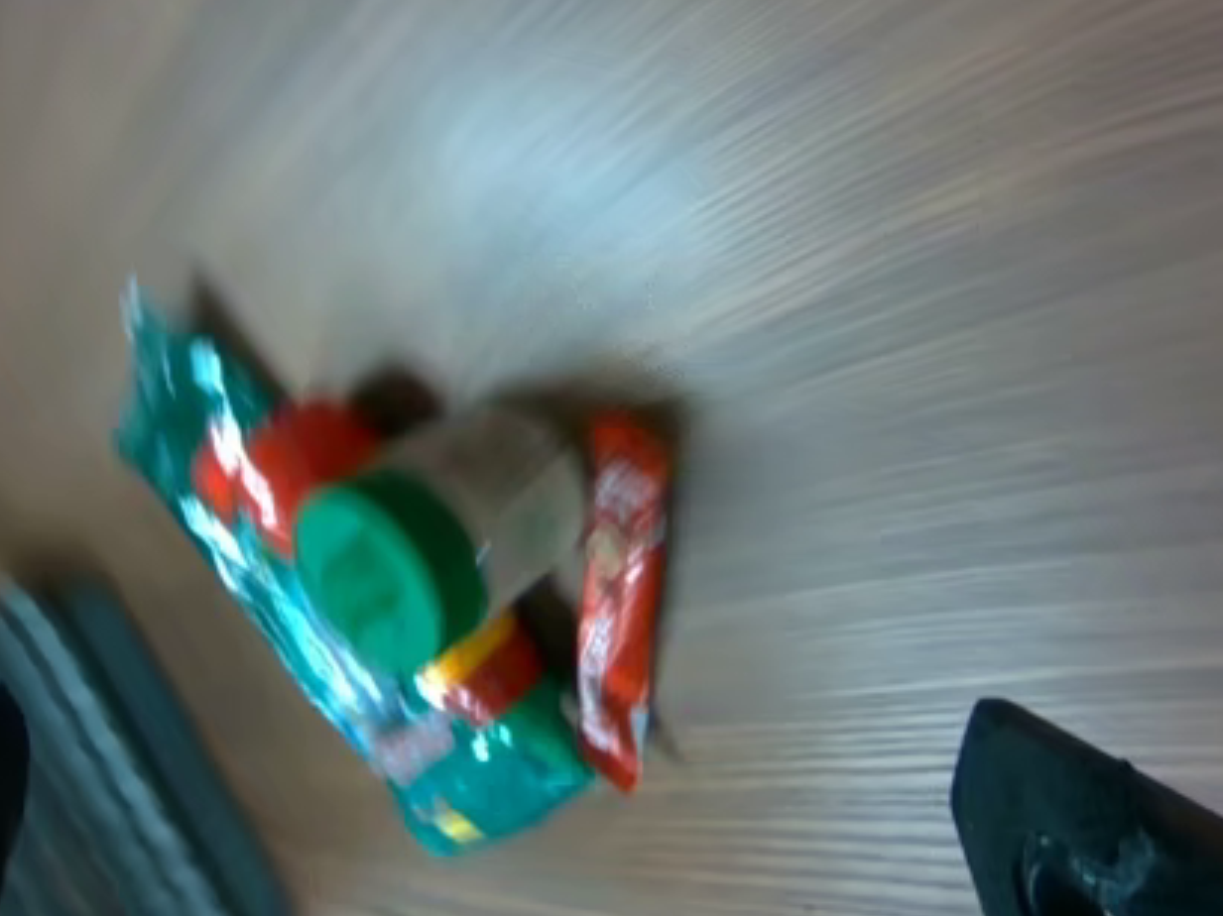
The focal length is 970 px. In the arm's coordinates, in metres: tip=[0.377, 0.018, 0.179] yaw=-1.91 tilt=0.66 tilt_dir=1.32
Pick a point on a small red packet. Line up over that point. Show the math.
Small red packet: at (629, 453)
Spot straight below the gripper: (989, 238)
Error right in the image ≈ -0.089 m
Error up in the image ≈ -0.092 m
Image right, in the arm's axes = (cos(yaw), sin(yaw)) = (cos(-1.91), sin(-1.91)) = (-0.333, -0.943)
Image up, in the arm's axes = (-sin(yaw), cos(yaw)) = (0.943, -0.333)
Move = error right · image right + error up · image up = -0.089 · (-0.333, -0.943) + (-0.092) · (0.943, -0.333) = (-0.057, 0.115) m
New position = tip + move = (0.377, 0.018) + (-0.057, 0.115) = (0.320, 0.133) m
Distance to move = √((-0.057)² + 0.115²) = 0.128 m
Lined up already (within 0.02 m)? 0.128 ≥ 0.02, so no
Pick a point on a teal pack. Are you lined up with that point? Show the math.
Teal pack: at (477, 789)
Spot straight below the gripper: (989, 238)
Error right in the image ≈ -0.147 m
Error up in the image ≈ -0.285 m
Image right, in the arm's axes = (cos(yaw), sin(yaw)) = (cos(-1.91), sin(-1.91)) = (-0.333, -0.943)
Image up, in the arm's axes = (-sin(yaw), cos(yaw)) = (0.943, -0.333)
Move = error right · image right + error up · image up = -0.147 · (-0.333, -0.943) + (-0.285) · (0.943, -0.333) = (-0.220, 0.234) m
New position = tip + move = (0.377, 0.018) + (-0.220, 0.234) = (0.157, 0.252) m
Distance to move = √((-0.220)² + 0.234²) = 0.321 m
Lined up (within 0.02 m)? 0.321 ≥ 0.02, so no
